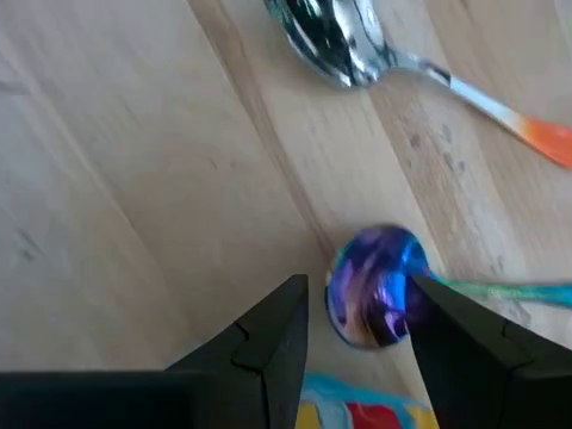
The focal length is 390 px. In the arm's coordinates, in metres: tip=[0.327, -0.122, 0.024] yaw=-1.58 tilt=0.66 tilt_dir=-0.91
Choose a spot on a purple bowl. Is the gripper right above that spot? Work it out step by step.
Purple bowl: at (374, 284)
Where the gripper would land: (338, 282)
Offset right in the picture: about 0.011 m
Offset up in the picture: about -0.001 m
Picture right, in the arm's axes = (cos(yaw), sin(yaw)) = (cos(-1.58), sin(-1.58)) = (-0.009, -1.000)
Picture up, in the arm's axes = (-sin(yaw), cos(yaw)) = (1.000, -0.009)
Move = offset right * picture right + offset up * picture up = 0.011 * (-0.009, -1.000) + (-0.001) * (1.000, -0.009) = (-0.001, -0.011) m
New position = tip + move = (0.327, -0.122) + (-0.001, -0.011) = (0.326, -0.133) m
Distance to move = sqrt((-0.001)^2 + (-0.011)^2) = 0.011 m
Lined up (within 0.02 m)? 0.011 < 0.02, so yes
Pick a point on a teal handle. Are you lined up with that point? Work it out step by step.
Teal handle: at (530, 296)
Where the gripper would land: (338, 282)
Offset right in the picture: about 0.136 m
Offset up in the picture: about -0.019 m
Picture right, in the arm's axes = (cos(yaw), sin(yaw)) = (cos(-1.58), sin(-1.58)) = (-0.009, -1.000)
Picture up, in the arm's axes = (-sin(yaw), cos(yaw)) = (1.000, -0.009)
Move = offset right * picture right + offset up * picture up = 0.136 * (-0.009, -1.000) + (-0.019) * (1.000, -0.009) = (-0.020, -0.136) m
New position = tip + move = (0.327, -0.122) + (-0.020, -0.136) = (0.307, -0.258) m
Distance to move = sqrt((-0.020)^2 + (-0.136)^2) = 0.137 m
Lined up (within 0.02 m)? 0.137 >= 0.02, so no
